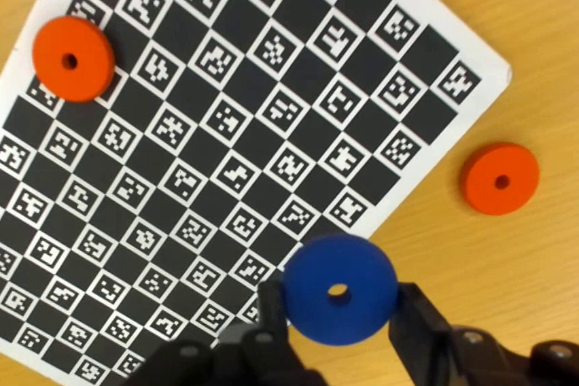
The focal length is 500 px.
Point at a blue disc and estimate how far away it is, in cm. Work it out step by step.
Location: (338, 319)
Edges: (329, 235), (351, 343)
Size in the image = √((351 - 329)² + (343 - 235)²) = 110 px
Physical size ≈ 3.7 cm
Distance from the camera = focal length × physical size / size in the image = 500 × 3.7 / 110 = 16.8 cm
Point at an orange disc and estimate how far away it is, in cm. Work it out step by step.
Location: (73, 51)
Edges: (32, 59), (113, 59)
Size in the image = 113 - 32 = 81 px
Physical size ≈ 3.7 cm
Distance from the camera = focal length × physical size / size in the image = 500 × 3.7 / 81 = 22.8 cm
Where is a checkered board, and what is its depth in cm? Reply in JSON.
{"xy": [139, 200], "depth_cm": 26.7}
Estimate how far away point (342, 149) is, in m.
0.25
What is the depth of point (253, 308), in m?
0.29
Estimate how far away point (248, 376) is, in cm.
11.7
